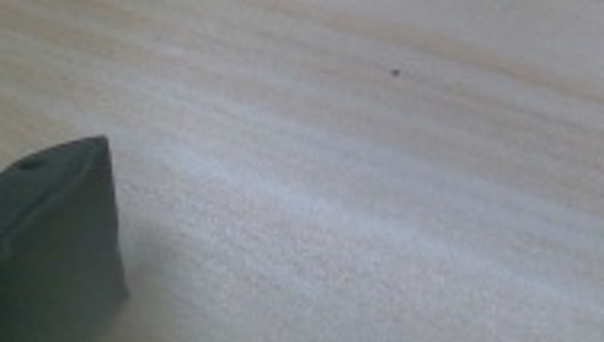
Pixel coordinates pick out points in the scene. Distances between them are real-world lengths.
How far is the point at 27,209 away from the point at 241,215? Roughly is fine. 2 inches
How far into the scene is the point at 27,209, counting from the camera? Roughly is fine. 3 inches
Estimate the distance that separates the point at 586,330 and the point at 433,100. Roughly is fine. 2 inches
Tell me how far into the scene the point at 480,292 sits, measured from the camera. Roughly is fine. 4 inches
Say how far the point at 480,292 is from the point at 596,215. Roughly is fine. 1 inch
